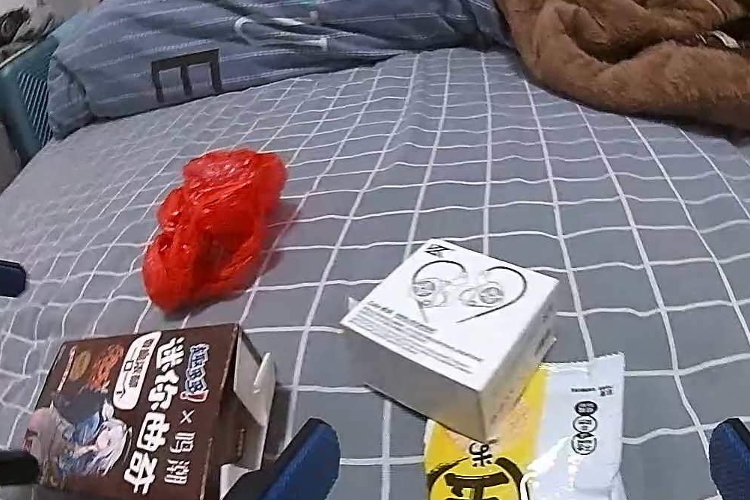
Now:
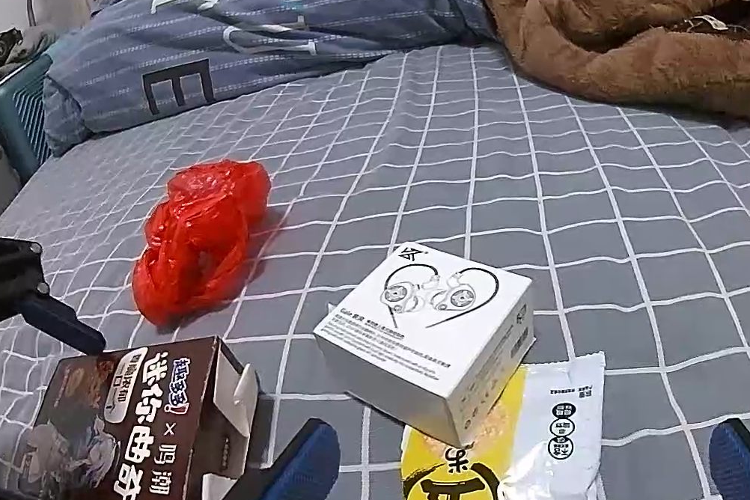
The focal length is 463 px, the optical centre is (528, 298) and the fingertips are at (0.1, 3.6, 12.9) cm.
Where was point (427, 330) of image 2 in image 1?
[458, 325]
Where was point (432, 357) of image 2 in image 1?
[464, 351]
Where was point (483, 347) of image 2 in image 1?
[513, 344]
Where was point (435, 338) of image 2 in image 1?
[466, 333]
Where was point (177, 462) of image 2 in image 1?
[195, 451]
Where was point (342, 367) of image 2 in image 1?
[364, 361]
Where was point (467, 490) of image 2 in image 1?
[491, 484]
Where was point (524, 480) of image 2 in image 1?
[547, 474]
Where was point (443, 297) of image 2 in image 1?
[472, 294]
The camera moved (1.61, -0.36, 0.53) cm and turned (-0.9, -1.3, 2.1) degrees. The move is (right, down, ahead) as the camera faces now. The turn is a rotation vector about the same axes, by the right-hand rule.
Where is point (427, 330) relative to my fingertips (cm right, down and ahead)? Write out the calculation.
Match in image 1: (458, 325)
Lens distortion: small
Without the rotation = (458, 325) rotated by (0.9, 1.3, -2.1) degrees = (470, 320)
Disparity in x = 470 − 427 = 43 px
Pixels from centre = 470 − 528 = -58 px
Depth = (focal length × move right − pixels from centre × move ahead) / disparity = (463 × 1.61 − (-58) × 0.53) / 43 = (745.43 − (-30.74)) / 43 = 776.17 / 43 = 18.1 cm
Right of the camera = (x − centre x) × depth / focal length = (427 − 528) × 18.1 / 463 = -3.9 cm
Down from the camera = (y − centre y) × depth / focal length = (330 − 298) × 18.1 / 463 = 1.3 cm
From the fingertips = (right, down, depth) − fingertips = (-3.9, 1.3, 18.1) − (0.1, 3.6, 12.9) = (-4.0, -2.3, 5.2) cm
Is that point where the fingertips would close? no
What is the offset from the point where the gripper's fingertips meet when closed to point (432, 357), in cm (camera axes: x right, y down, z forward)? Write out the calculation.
Match in image 1: (464, 351)
Lens distortion: small
Without the rotation = (464, 351) rotated by (0.9, 1.3, -2.1) degrees = (477, 346)
Disparity in x = 477 − 432 = 45 px
Pixels from centre = 477 − 528 = -51 px
Depth = (focal length × move right − pixels from centre × move ahead) / disparity = (463 × 1.61 − (-51) × 0.53) / 45 = (745.43 − (-27.03)) / 45 = 772.46 / 45 = 17.2 cm
Right of the camera = (x − centre x) × depth / focal length = (432 − 528) × 17.2 / 463 = -3.6 cm
Down from the camera = (y − centre y) × depth / focal length = (357 − 298) × 17.2 / 463 = 2.2 cm
From the fingertips = (right, down, depth) − fingertips = (-3.6, 2.2, 17.2) − (0.1, 3.6, 12.9) = (-3.7, -1.4, 4.3) cm
Is that point where the fingertips would close? no
